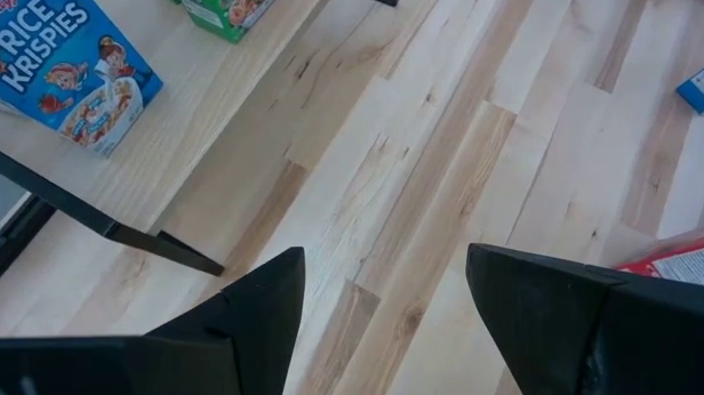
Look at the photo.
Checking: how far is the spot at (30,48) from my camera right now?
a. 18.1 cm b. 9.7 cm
a. 18.1 cm
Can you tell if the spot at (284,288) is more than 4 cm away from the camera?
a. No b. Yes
b. Yes
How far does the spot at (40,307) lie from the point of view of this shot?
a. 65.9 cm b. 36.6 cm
b. 36.6 cm
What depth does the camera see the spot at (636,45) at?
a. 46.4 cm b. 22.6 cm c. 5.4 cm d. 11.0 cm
a. 46.4 cm
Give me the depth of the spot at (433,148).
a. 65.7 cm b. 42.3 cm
b. 42.3 cm
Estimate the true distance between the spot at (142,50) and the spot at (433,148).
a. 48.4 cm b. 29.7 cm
b. 29.7 cm
